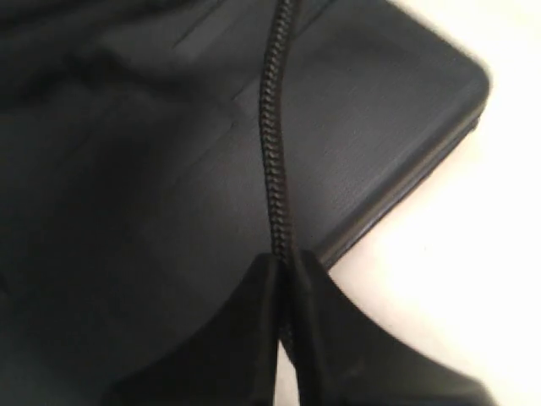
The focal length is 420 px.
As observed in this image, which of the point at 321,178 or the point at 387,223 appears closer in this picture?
the point at 321,178

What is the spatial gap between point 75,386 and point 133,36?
0.482ft

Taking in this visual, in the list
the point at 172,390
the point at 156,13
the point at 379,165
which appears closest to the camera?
the point at 172,390

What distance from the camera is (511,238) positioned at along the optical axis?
20.4cm

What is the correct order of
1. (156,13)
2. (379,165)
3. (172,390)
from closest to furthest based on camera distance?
(172,390), (379,165), (156,13)

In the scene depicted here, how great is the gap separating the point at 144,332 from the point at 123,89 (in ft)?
0.338

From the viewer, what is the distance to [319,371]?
0.201 ft

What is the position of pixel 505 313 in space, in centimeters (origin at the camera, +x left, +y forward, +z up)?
(-11.1, 19.8, -6.0)

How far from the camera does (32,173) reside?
0.608 ft

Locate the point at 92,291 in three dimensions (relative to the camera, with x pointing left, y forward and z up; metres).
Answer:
(0.071, 0.168, -0.042)

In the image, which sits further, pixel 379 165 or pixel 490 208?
pixel 490 208

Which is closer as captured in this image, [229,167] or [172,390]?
[172,390]

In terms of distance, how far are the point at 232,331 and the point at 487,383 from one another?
0.172 meters

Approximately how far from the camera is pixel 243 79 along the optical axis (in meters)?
0.175

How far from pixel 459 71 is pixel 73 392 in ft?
0.631

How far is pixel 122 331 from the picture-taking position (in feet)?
0.535

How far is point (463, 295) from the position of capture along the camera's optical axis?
20.2 centimetres

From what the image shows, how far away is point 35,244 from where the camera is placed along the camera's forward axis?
17.8cm

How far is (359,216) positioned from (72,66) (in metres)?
0.145

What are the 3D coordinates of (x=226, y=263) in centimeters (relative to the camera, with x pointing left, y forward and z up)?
(1.7, 16.1, -3.0)

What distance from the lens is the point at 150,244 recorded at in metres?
0.168

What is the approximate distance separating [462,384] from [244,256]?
11.1 centimetres

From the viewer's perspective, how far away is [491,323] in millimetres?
198
